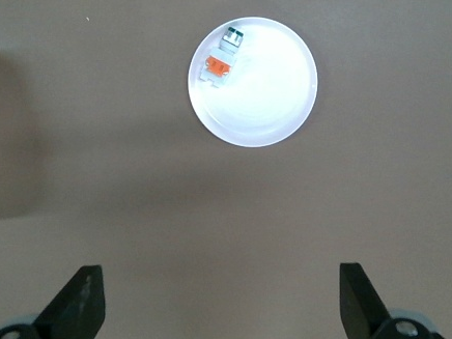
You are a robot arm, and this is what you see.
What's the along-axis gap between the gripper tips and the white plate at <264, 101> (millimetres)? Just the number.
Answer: 434
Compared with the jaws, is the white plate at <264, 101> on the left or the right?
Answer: right
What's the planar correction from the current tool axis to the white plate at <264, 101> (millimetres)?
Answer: right: 39, then up: 47
